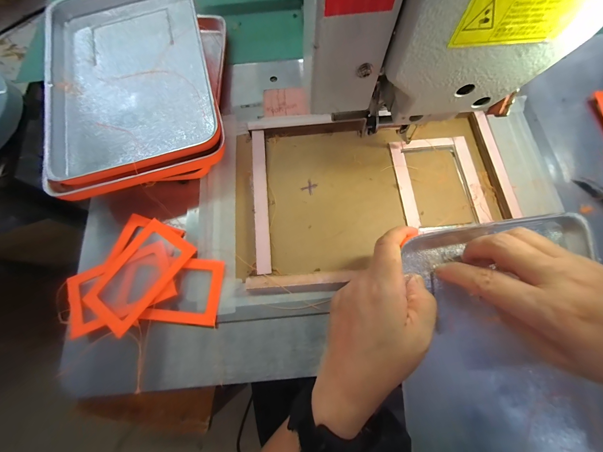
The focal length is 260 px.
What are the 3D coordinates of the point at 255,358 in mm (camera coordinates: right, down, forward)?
(-44, 126, 244)

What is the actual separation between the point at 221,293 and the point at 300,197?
0.134m

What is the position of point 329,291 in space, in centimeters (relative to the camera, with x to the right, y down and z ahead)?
(2.8, 6.6, 25.8)

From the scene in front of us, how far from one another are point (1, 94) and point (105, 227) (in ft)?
0.974

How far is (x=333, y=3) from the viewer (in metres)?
0.122

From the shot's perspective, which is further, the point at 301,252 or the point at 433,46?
the point at 301,252

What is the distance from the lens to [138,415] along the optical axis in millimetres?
538

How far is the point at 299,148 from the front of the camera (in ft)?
1.026

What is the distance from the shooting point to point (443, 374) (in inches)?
12.15

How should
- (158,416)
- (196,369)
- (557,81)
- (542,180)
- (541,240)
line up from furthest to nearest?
(158,416) → (557,81) → (542,180) → (196,369) → (541,240)

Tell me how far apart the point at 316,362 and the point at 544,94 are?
0.431 m

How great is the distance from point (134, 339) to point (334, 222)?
0.755 ft

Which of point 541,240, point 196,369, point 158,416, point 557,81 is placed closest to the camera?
point 541,240

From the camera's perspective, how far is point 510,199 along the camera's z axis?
10.93 inches

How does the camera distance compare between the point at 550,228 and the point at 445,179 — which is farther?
the point at 445,179

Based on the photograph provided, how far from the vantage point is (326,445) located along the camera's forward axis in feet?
0.639

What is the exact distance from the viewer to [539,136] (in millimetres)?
310

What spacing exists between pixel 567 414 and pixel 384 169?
0.290 m

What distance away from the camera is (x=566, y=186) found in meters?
0.292

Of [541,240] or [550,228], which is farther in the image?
[550,228]

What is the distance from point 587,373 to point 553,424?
0.416 ft

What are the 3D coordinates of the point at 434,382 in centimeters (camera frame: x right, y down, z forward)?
(16.0, 18.9, 30.8)

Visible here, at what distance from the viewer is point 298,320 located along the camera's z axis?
25.4 cm
